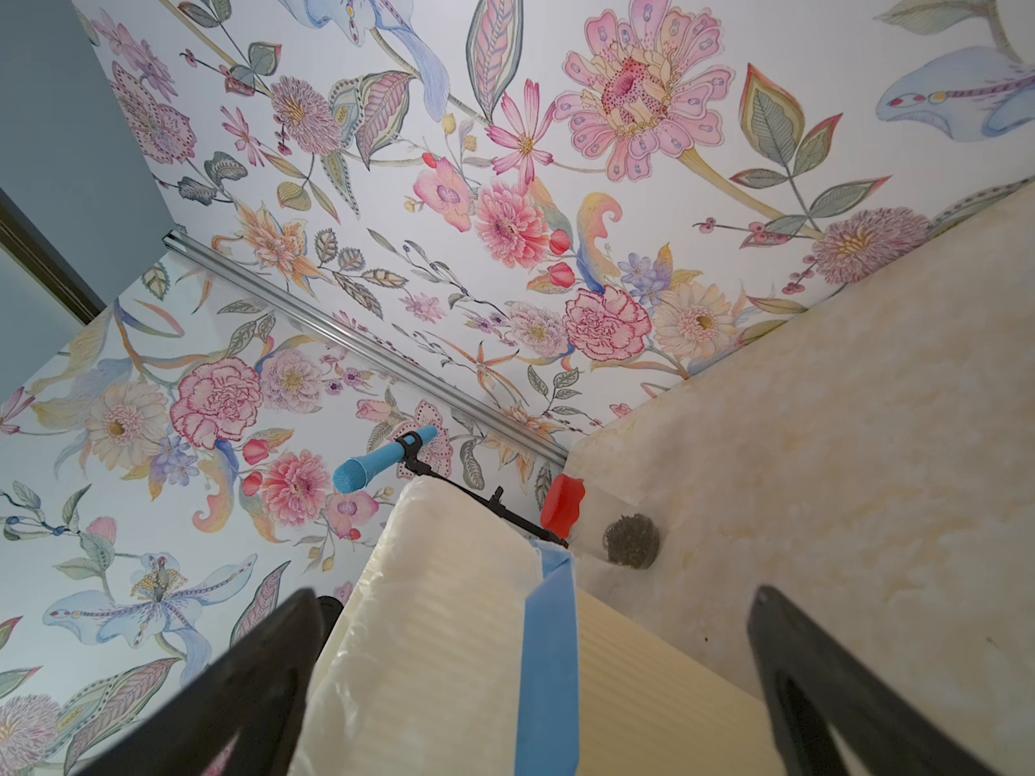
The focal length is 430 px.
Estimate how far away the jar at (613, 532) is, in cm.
51.7
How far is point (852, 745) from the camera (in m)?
0.07
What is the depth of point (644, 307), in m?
0.58
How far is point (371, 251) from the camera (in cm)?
71.9
